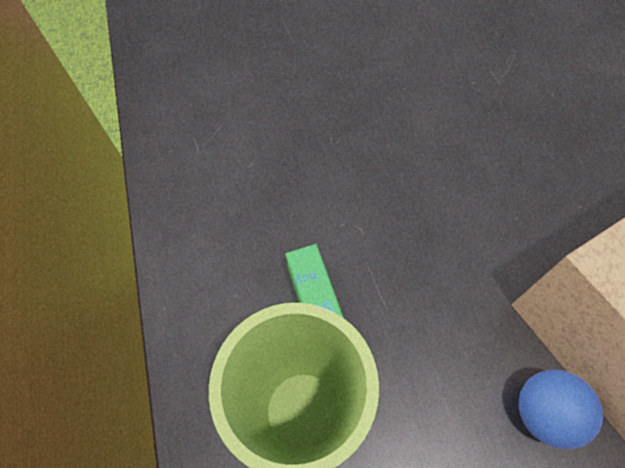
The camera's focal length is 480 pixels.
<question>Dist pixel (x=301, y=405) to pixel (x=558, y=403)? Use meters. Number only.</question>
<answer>0.135</answer>
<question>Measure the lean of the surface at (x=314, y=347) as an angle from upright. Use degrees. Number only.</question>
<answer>5</answer>
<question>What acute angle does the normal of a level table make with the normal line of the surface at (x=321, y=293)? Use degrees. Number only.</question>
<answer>0</answer>
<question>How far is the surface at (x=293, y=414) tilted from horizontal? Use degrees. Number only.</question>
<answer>0</answer>
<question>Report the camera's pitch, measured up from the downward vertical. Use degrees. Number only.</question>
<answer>26</answer>
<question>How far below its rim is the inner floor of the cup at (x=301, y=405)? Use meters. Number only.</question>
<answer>0.096</answer>
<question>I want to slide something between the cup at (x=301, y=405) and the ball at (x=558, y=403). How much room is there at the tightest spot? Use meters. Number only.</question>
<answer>0.088</answer>
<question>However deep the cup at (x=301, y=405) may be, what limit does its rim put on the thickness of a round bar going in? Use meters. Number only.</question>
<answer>0.058</answer>
